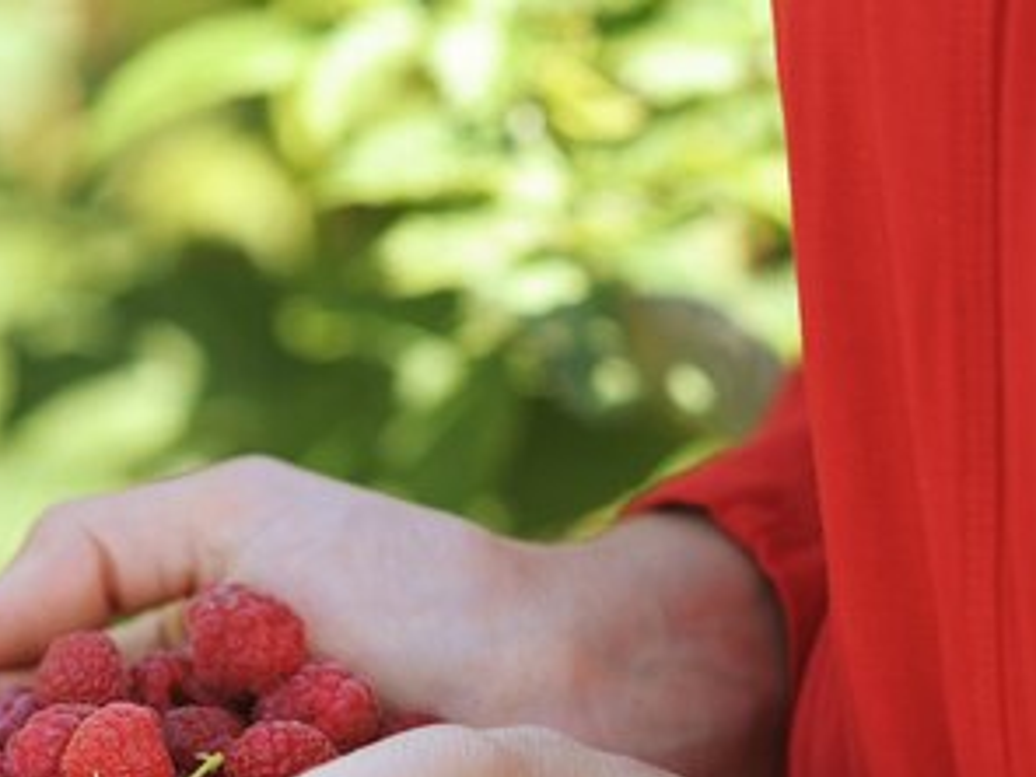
Operator: Actual length of the raspberry @ column 327, row 705, please. (Unit: centimetres) No need to be exact.
Robot: 2
Operator: Let me know the depth of the raspberry @ column 327, row 705. (Unit: centimetres) No need to be exact.
Robot: 78
